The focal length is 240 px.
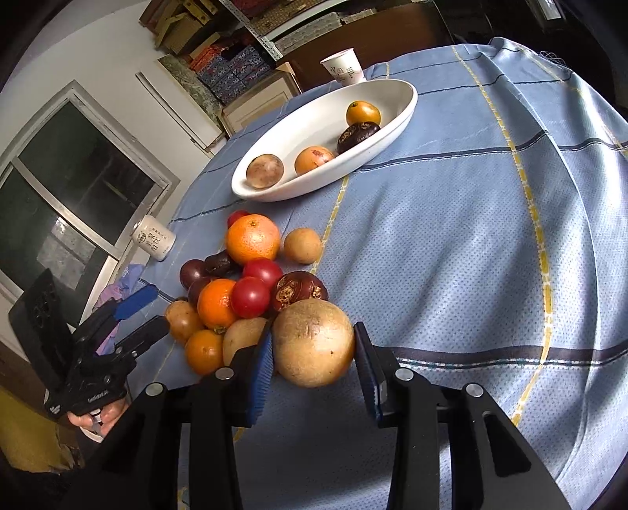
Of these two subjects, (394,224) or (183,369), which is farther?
(183,369)

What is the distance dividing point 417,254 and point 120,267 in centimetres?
147.1

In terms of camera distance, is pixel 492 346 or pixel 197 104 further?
pixel 197 104

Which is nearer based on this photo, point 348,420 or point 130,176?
point 348,420

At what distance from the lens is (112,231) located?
3.402 feet

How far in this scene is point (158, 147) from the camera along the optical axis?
114.1 centimetres

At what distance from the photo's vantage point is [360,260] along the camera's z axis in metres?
0.161

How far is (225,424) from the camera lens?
2.16 inches

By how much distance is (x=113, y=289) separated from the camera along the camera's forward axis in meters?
0.756

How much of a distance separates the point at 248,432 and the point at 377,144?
237 mm

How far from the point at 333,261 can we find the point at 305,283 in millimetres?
35

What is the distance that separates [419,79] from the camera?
28.2 cm

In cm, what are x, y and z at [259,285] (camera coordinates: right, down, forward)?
(-3.6, 1.2, 15.3)

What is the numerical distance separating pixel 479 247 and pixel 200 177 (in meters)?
0.668

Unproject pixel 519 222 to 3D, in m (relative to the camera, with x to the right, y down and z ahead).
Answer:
(0.125, -0.028, 0.108)

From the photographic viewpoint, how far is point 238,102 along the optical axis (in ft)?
4.120

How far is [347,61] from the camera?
1.090 feet

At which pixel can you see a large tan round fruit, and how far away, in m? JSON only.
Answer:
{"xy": [313, 342], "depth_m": 0.104}
